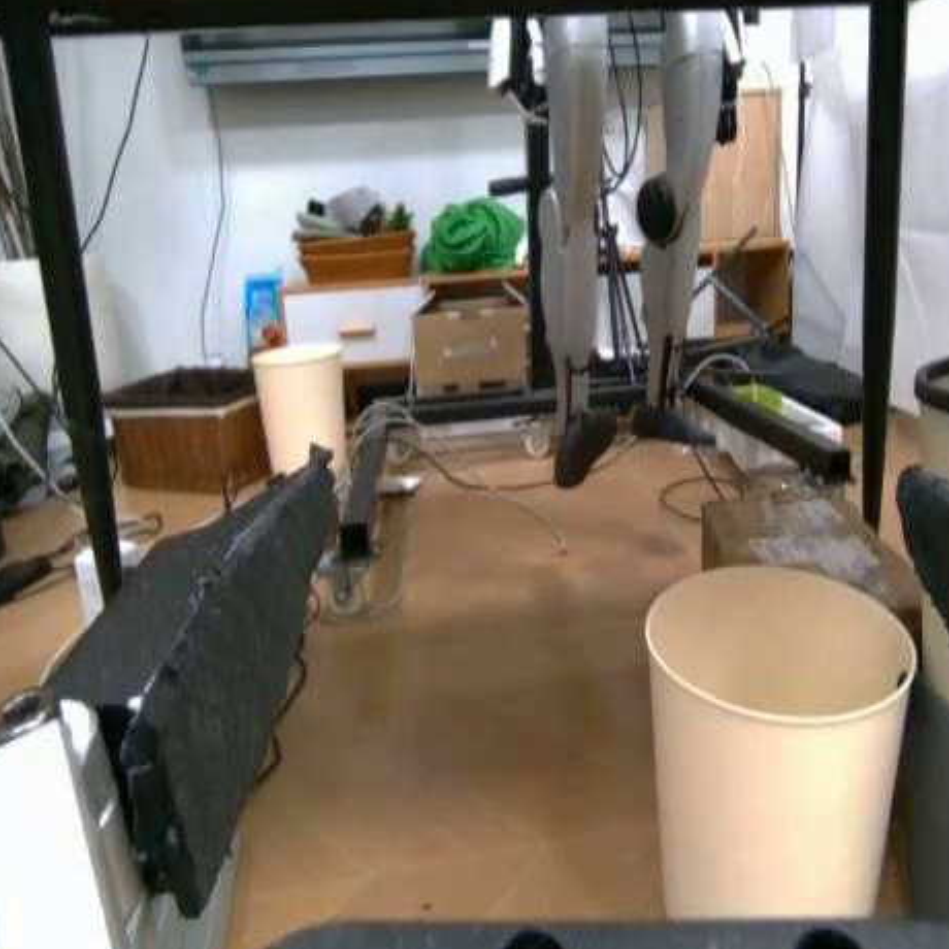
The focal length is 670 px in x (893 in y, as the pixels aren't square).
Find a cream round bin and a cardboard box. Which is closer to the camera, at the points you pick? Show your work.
Cream round bin: pixel (782, 673), depth ≈ 67.8 cm
Cardboard box: pixel (471, 329), depth ≈ 208.6 cm
Depths: 67.8 < 208.6
Closer to the camera: cream round bin
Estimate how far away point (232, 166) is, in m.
2.368
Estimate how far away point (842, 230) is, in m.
2.112
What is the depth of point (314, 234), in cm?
220.0
